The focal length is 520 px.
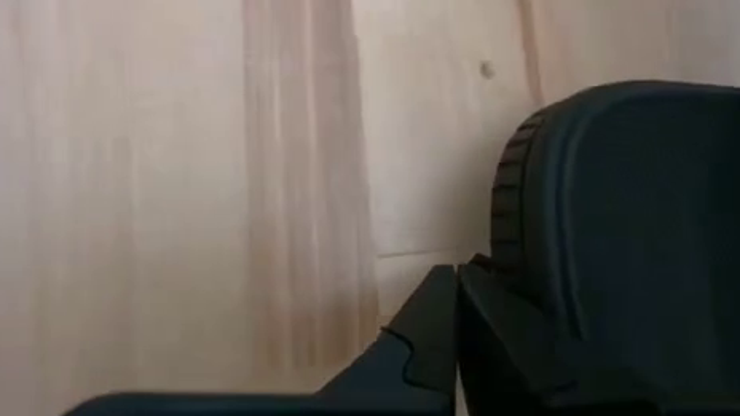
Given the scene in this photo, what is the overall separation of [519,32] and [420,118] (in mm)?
35

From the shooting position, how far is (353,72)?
0.108 metres

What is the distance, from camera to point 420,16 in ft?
0.373

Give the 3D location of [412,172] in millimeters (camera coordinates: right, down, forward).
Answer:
(9, -7, 109)

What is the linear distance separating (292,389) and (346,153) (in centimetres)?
4.7

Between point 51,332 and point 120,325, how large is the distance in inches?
0.40

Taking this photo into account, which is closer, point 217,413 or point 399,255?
point 217,413

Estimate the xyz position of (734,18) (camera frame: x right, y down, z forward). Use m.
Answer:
(0.106, -0.055, 0.140)

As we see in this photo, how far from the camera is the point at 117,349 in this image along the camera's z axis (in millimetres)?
90

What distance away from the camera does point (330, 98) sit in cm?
10.6

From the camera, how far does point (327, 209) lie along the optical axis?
102mm

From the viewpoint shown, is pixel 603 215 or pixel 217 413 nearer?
pixel 217 413

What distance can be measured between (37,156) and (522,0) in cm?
10.7

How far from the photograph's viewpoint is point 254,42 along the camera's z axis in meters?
0.103

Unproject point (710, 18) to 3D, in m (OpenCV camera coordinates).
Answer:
(0.097, -0.054, 0.138)

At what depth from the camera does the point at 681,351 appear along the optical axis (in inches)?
3.68

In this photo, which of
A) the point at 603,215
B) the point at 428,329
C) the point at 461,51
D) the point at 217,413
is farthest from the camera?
the point at 461,51

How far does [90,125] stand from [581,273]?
0.091 m

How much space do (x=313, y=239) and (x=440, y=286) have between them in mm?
27

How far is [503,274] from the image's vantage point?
9.8 centimetres

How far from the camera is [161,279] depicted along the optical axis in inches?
3.67

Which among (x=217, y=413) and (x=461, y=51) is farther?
(x=461, y=51)

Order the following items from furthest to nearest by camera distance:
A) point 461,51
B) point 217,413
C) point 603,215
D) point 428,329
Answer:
point 461,51
point 603,215
point 428,329
point 217,413
